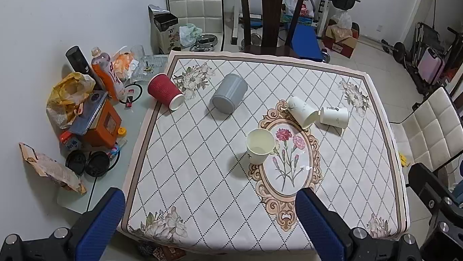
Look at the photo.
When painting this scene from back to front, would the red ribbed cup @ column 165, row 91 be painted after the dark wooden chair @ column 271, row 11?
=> yes
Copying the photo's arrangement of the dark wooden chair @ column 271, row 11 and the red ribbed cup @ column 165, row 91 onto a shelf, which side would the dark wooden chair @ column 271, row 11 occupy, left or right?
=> right
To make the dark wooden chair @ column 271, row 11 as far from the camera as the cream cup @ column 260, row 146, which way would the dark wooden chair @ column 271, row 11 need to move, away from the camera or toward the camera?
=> toward the camera
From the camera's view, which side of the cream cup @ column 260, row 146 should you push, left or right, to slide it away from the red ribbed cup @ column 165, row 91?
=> left
